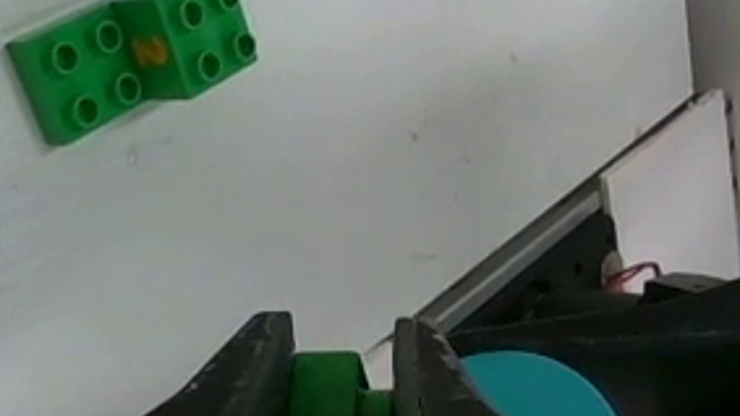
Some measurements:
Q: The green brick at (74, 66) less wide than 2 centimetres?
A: No
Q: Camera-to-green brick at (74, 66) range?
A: ~28.4 centimetres
